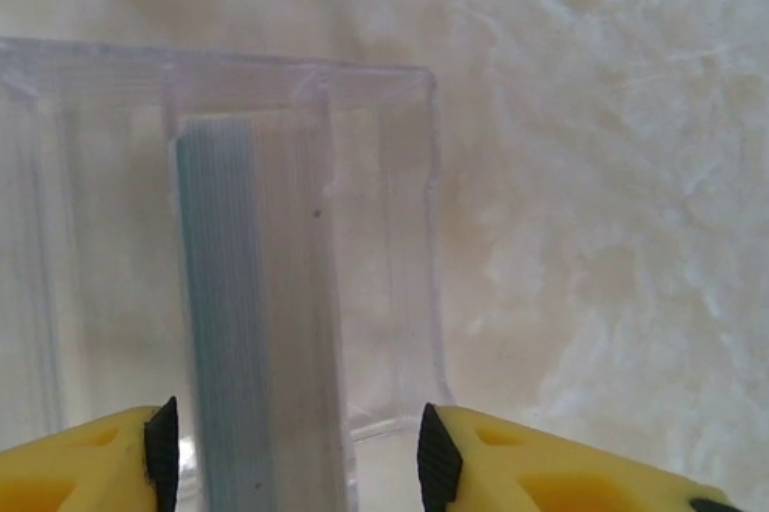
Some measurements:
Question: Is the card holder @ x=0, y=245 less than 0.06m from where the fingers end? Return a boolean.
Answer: false

